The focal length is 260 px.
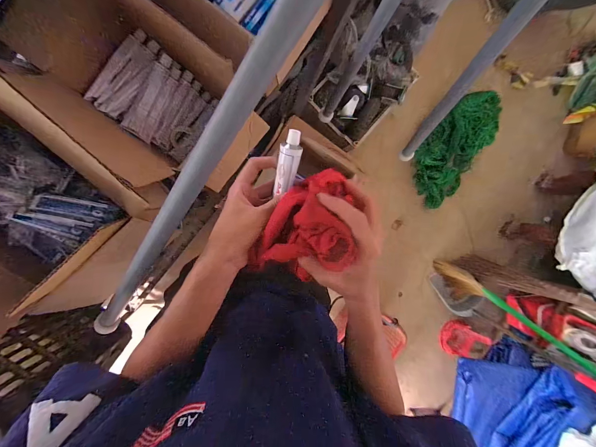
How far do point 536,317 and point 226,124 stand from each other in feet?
5.684

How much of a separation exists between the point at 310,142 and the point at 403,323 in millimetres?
1281

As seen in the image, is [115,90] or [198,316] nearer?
[198,316]

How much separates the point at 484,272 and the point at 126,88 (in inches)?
66.87

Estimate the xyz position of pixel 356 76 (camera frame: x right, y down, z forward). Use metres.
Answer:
(0.248, -0.619, 1.103)

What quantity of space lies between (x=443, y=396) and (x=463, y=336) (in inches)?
15.74

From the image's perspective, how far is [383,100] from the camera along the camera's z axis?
46.87 inches

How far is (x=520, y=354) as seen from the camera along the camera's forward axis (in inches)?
44.00

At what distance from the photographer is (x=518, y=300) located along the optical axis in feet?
4.492

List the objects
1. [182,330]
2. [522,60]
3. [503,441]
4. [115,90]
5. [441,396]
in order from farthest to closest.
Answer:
[441,396] → [522,60] → [503,441] → [115,90] → [182,330]

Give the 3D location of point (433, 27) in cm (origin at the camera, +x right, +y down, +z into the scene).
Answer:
(60.7, -87.9, 117.2)

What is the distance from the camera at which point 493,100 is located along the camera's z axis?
1.259 m

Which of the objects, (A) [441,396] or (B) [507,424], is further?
(A) [441,396]

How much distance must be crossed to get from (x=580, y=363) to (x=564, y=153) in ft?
3.545

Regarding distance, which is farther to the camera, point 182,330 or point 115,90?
point 115,90

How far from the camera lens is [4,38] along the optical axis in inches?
14.13

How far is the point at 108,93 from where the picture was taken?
0.457 meters

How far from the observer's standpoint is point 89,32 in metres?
0.414

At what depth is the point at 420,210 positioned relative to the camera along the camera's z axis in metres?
1.455

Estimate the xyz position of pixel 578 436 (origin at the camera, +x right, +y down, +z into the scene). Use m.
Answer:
(0.997, 0.755, 0.928)

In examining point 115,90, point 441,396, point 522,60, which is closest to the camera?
point 115,90

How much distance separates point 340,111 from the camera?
1182 mm

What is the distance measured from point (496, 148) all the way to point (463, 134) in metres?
0.435
